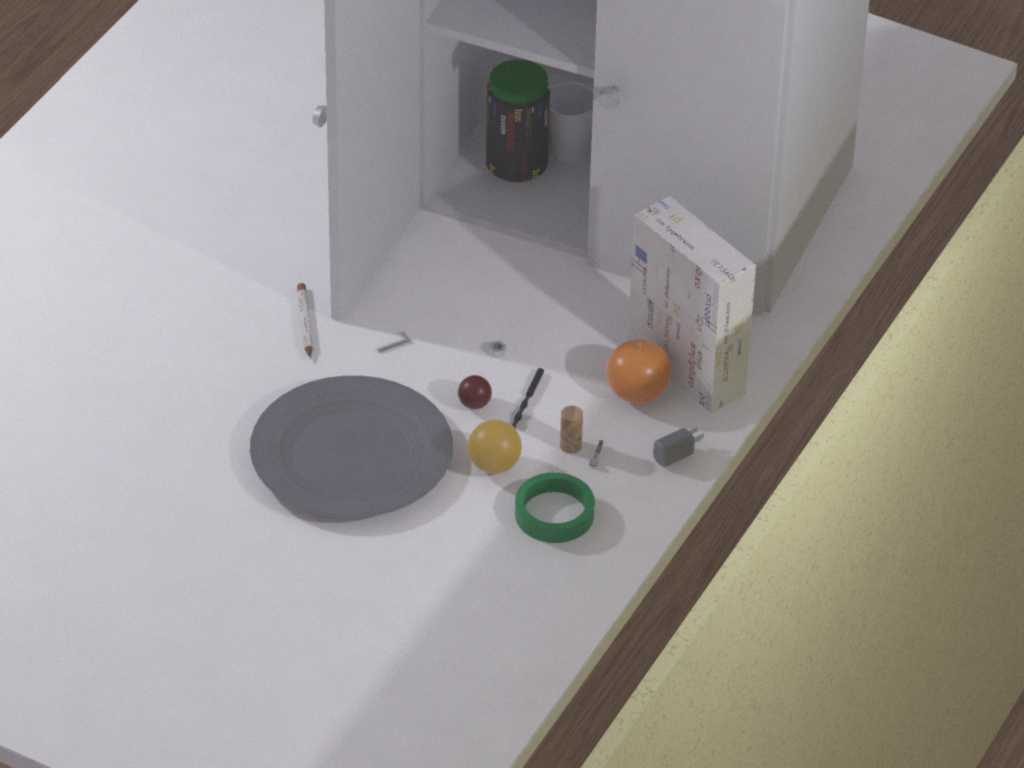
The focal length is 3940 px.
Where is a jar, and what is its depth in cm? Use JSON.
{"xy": [517, 121], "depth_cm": 510.1}
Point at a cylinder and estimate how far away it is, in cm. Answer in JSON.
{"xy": [571, 429], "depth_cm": 480.5}
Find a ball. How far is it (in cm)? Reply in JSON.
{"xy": [474, 392], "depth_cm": 485.8}
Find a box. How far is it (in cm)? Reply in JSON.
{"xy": [692, 302], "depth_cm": 480.8}
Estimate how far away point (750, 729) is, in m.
4.50
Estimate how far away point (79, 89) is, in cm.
532.4
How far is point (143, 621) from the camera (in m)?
4.62
